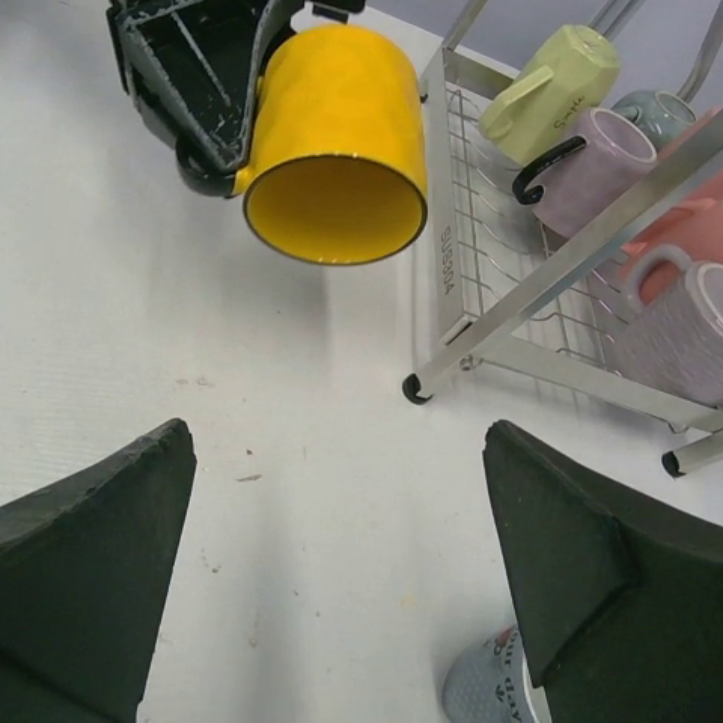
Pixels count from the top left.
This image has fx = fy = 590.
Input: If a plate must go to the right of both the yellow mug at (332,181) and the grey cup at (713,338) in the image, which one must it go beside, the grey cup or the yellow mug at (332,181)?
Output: the grey cup
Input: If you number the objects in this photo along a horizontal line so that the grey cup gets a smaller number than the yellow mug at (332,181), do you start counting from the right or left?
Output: right
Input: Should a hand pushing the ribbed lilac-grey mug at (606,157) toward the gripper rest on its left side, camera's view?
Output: no
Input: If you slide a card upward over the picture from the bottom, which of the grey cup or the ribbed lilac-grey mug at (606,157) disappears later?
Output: the ribbed lilac-grey mug
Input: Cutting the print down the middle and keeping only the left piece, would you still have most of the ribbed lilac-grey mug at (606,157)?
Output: no
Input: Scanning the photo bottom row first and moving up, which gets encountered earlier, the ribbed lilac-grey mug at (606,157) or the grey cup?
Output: the grey cup
